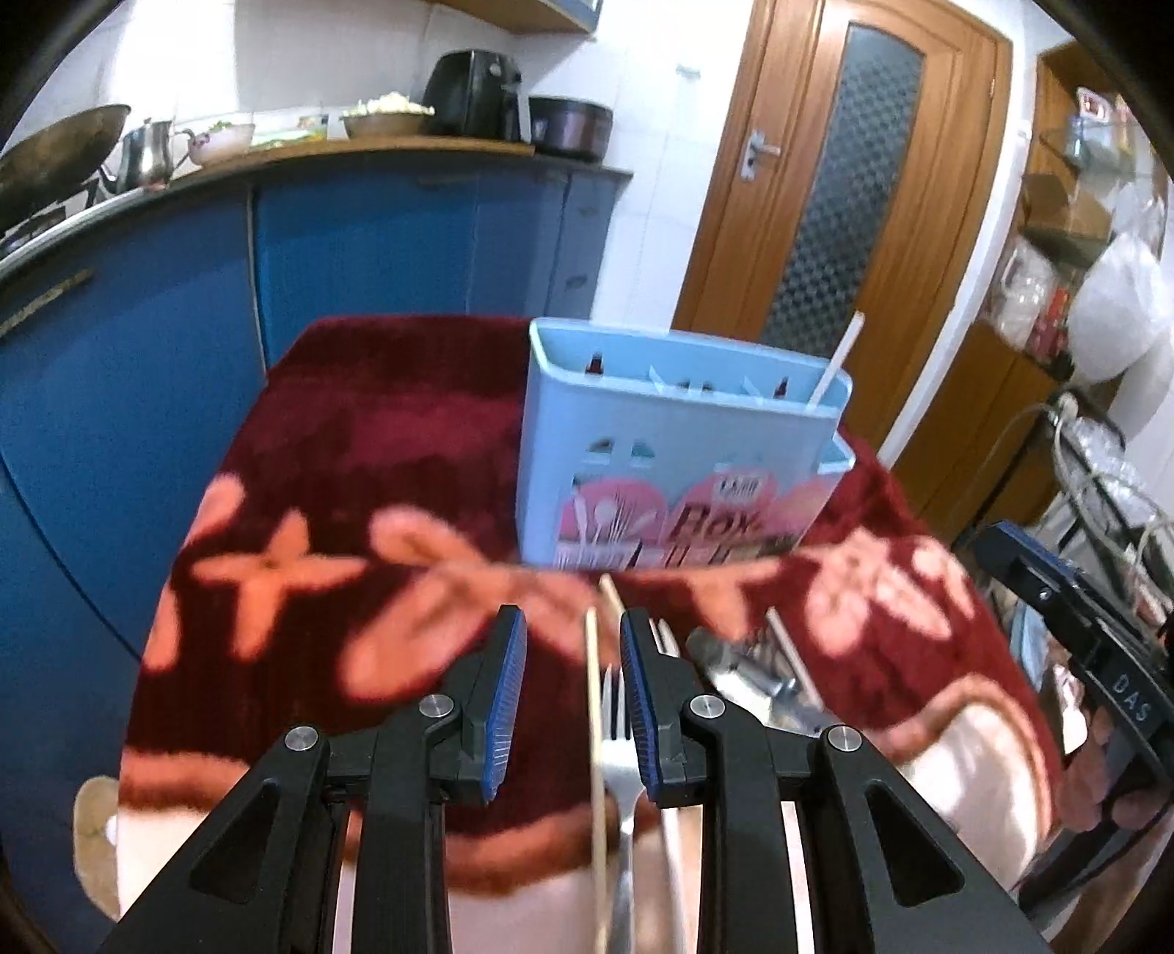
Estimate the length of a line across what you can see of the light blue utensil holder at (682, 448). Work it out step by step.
Actual size: about 12.8 cm
Edge pixels: (677, 566), (698, 334)
Size in pixels = sqrt((698 - 677)^2 + (566 - 334)^2) = 233 px
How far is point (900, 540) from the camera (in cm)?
30.3
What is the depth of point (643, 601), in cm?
22.4
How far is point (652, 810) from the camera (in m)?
0.147
